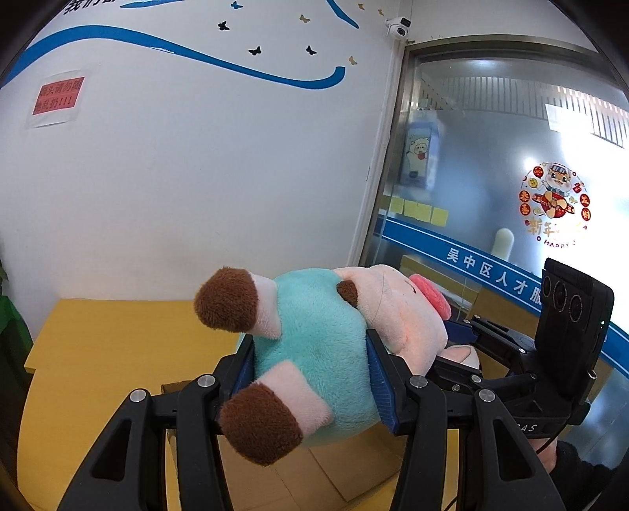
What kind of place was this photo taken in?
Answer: It was taken indoors, in a room with white walls and a frosted glass door.
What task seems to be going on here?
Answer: Picking up a stuffed toy
Camera-to-surface at (x=326, y=96) range?
Answer: It's roughly 0.807 meters from the lens.
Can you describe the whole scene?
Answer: A black gripper holds a plush toy with a turquoise body and brown feet above an open cardboard box and a yellow surface. Behind it are a white wall with a blue wavy stripe and a frosted glass door with stickers and a blue banner. At the right, another black device is visible near a person's hand and dark sleeve.
